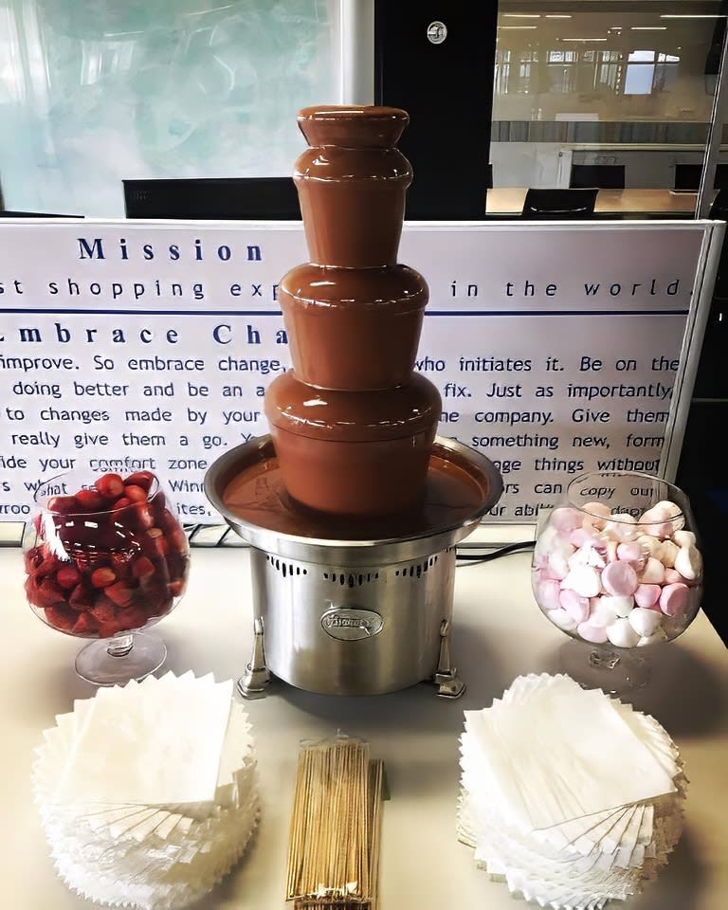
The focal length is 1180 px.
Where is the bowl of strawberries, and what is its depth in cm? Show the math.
Location: (107, 567)
Edge pixels: (94, 478), (122, 682)
Span in pixels = √((122 − 94)² + (682 − 478)²) = 206 px
Actual span ≈ 24.0 cm
Depth = focal length × actual span ÷ span in pixels = 1180 × 24.0 ÷ 206 = 137.5 cm
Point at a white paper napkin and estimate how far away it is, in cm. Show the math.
Location: (148, 745)
Edge pixels: (59, 779), (229, 711)
Span in pixels = √((229 − 59)² + (779 − 711)²) = 183 px
Actual span ≈ 18.6 cm
Depth = focal length × actual span ÷ span in pixels = 1180 × 18.6 ÷ 183 = 119.9 cm
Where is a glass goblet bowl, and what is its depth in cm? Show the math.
Location: (618, 573)
Edge pixels: (609, 691), (624, 471)
Span in pixels = √((624 − 609)² + (691 − 471)²) = 221 px
Actual span ≈ 26.1 cm
Depth = focal length × actual span ÷ span in pixels = 1180 × 26.1 ÷ 221 = 139.4 cm
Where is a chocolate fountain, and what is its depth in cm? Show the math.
Location: (352, 443)
Edge pixels: (352, 111), (352, 694)
Span in pixels = 694 − 111 = 583 px
Actual span ≈ 64.6 cm
Depth = focal length × actual span ÷ span in pixels = 1180 × 64.6 ÷ 583 = 130.8 cm
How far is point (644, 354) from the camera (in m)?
1.635
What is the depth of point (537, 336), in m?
1.622
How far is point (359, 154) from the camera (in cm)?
122.6
